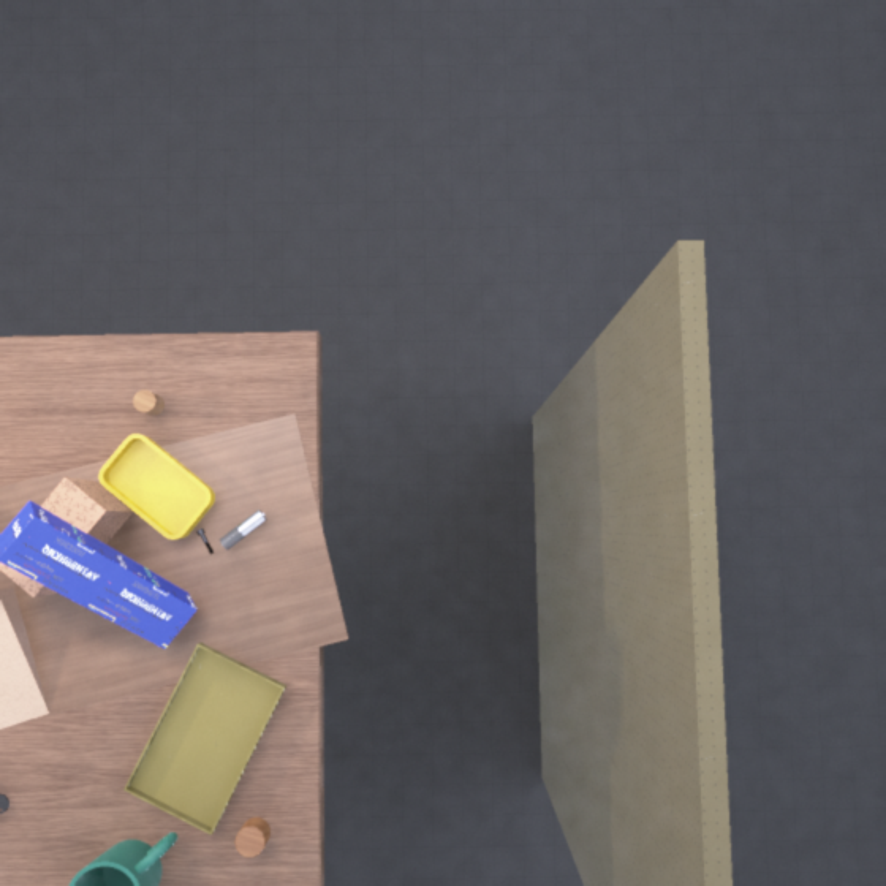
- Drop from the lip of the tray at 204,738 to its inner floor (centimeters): 1.1
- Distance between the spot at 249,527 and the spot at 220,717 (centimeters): 19.3
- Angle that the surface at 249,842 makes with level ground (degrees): 0
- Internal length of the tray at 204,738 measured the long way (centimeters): 15.4
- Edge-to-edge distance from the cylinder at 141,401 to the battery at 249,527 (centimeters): 14.4
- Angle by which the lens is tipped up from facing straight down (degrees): 5
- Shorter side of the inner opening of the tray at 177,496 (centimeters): 5.6
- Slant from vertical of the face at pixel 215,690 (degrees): 90
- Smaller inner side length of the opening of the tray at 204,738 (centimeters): 9.4
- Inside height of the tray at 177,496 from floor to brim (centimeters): 1.5
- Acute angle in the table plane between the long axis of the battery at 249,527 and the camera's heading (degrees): 53
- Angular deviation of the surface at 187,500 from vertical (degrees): 90
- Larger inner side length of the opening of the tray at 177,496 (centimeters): 10.0
